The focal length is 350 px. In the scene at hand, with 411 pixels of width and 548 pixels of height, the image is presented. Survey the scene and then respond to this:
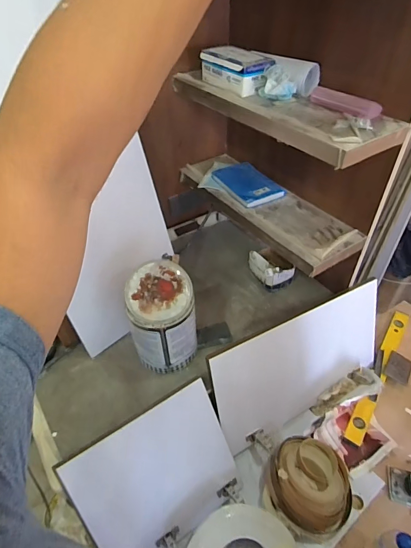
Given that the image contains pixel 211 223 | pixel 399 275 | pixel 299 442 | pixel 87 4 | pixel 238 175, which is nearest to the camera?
pixel 87 4

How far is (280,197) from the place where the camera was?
1072 millimetres

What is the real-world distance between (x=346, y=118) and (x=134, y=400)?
812 millimetres

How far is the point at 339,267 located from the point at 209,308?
412mm

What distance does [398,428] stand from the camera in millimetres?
1113

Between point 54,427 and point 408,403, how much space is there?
1069 mm

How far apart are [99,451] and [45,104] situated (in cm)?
73.3

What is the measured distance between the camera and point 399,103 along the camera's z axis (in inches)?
28.88

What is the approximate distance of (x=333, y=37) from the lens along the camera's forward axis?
78.6 cm

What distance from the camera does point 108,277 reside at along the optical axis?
3.124ft

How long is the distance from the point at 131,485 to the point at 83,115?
814mm

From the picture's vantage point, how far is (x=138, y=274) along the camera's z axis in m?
0.837

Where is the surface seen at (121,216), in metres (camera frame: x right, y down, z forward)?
(-0.219, -0.150, 0.920)

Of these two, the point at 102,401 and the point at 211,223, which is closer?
the point at 102,401

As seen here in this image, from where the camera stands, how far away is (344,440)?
3.395 feet

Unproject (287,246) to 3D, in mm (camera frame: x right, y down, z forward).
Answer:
(215, -71, 924)

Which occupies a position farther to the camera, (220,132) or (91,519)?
(220,132)

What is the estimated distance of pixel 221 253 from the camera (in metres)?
1.279

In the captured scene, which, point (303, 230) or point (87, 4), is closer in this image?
point (87, 4)

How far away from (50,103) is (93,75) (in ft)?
0.095

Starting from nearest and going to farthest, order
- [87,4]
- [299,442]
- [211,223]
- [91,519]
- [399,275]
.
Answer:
1. [87,4]
2. [91,519]
3. [299,442]
4. [211,223]
5. [399,275]

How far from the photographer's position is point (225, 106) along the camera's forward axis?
885 mm

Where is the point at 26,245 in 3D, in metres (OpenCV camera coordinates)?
(-0.104, -0.016, 0.204)
